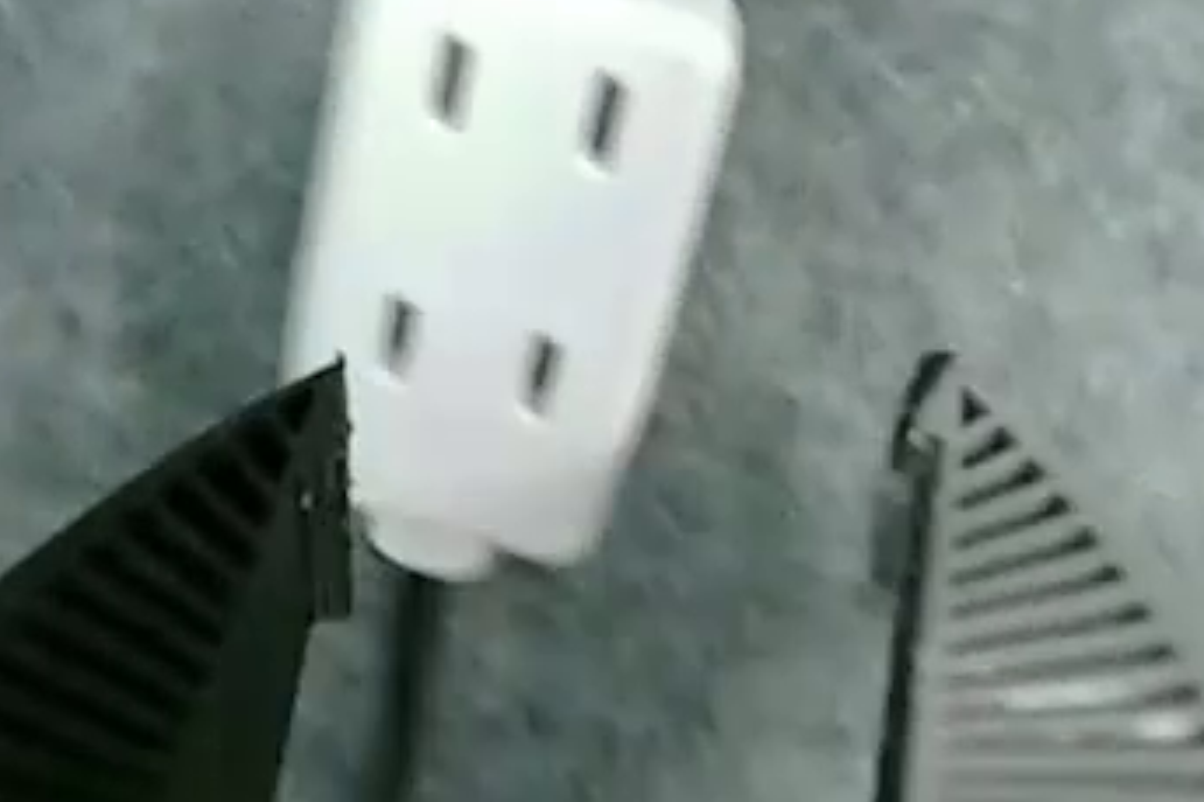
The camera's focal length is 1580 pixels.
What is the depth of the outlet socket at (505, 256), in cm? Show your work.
True span ≈ 3.1 cm
Edge pixels: (307, 207), (677, 300)
Span in the image = √((677 − 307)² + (300 − 207)²) = 382 px
Depth = focal length × true span ÷ span in the image = 1580 × 3.1 ÷ 382 = 12.8 cm
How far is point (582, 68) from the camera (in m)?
0.117
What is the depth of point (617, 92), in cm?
11.7
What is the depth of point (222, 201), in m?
0.145
